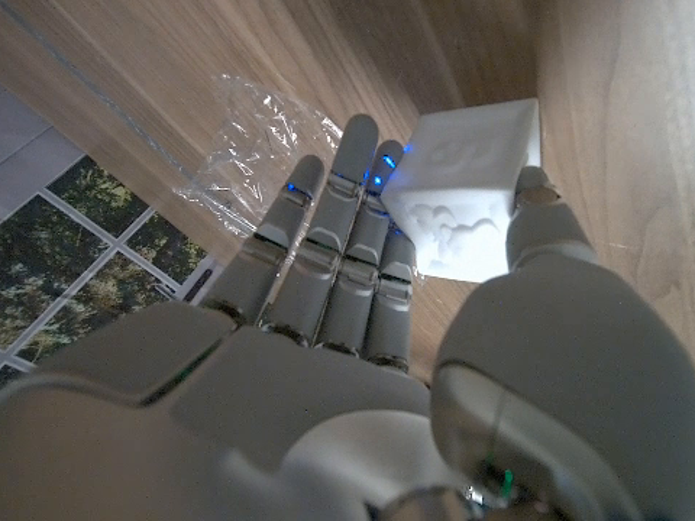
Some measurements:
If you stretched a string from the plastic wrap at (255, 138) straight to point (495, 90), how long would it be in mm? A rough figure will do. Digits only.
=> 202
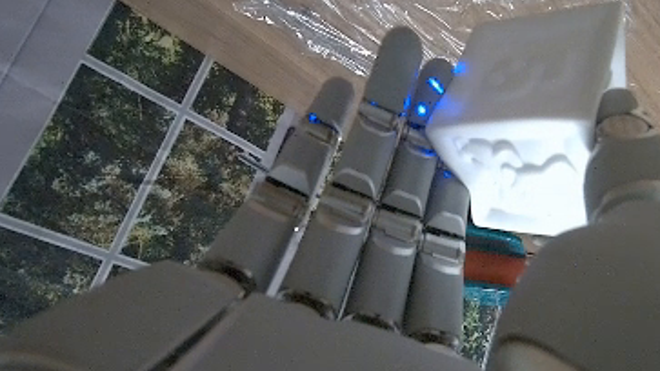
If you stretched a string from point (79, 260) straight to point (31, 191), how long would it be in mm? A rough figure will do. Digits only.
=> 88
